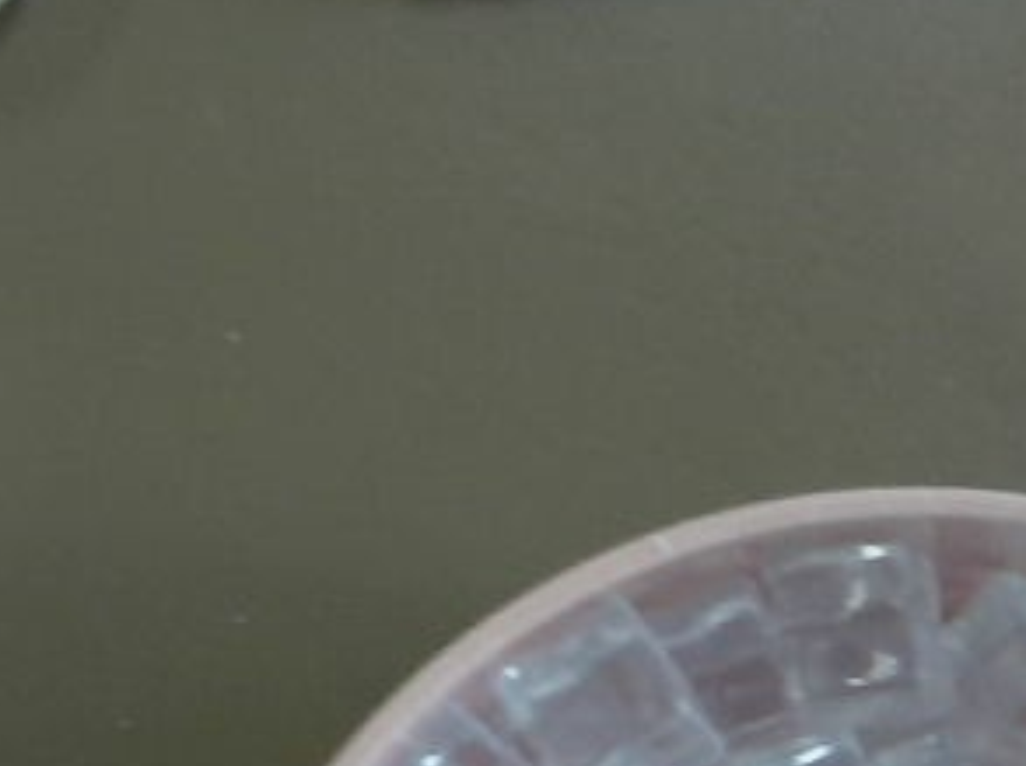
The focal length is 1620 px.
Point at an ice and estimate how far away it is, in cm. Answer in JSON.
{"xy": [597, 701], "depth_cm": 23.9}
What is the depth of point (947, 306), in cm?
30.6
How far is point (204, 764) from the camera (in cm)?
30.8
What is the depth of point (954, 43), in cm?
31.0
